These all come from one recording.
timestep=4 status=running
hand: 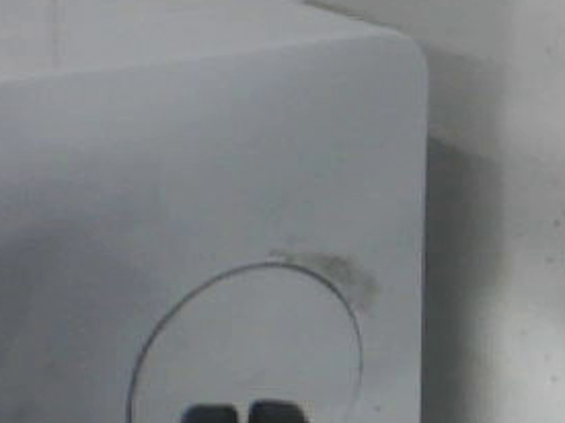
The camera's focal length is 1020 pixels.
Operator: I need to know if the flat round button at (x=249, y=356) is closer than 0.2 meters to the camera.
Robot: yep
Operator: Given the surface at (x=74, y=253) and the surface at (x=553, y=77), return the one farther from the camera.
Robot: The surface at (x=553, y=77) is more distant.
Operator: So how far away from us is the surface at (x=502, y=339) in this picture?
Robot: 0.162 meters from the camera.
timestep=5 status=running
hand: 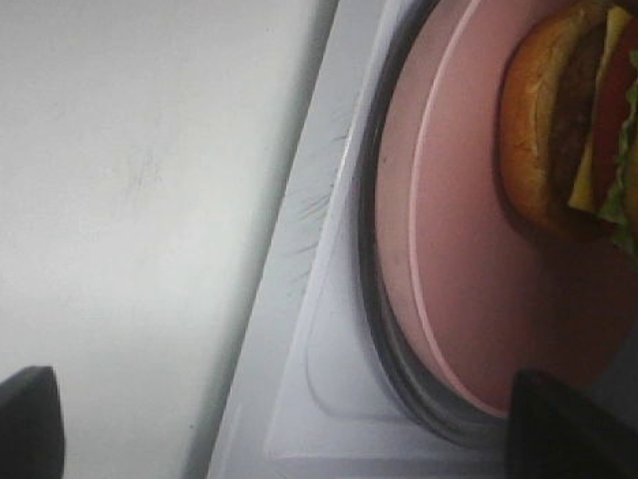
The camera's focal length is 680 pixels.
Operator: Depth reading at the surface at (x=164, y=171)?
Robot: The camera is 0.259 meters from the surface at (x=164, y=171).
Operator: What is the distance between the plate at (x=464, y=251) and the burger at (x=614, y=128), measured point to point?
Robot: Best guess: 0.077 meters.
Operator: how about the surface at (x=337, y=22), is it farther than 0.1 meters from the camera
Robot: yep
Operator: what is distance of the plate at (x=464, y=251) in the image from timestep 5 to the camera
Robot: Estimated at 0.301 meters.
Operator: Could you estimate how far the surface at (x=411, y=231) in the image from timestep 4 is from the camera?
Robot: Around 0.145 meters.
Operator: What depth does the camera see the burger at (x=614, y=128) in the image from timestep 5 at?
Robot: Looks like 0.259 meters.
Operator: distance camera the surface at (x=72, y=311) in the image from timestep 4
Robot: Maybe 0.123 meters.
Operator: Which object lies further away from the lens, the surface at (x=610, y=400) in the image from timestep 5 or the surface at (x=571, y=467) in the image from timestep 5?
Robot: The surface at (x=610, y=400) in the image from timestep 5, I'd say.
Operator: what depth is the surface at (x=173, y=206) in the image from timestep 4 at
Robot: 0.126 meters from the camera.
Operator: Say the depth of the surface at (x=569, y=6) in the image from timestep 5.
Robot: 0.295 meters or so.
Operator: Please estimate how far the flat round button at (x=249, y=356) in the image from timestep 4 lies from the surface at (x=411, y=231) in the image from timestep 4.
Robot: Around 0.029 meters, point to point.
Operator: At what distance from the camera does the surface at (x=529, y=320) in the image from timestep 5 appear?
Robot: It's about 0.336 meters away.
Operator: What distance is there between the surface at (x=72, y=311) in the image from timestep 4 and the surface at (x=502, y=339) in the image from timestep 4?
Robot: About 0.072 meters apart.
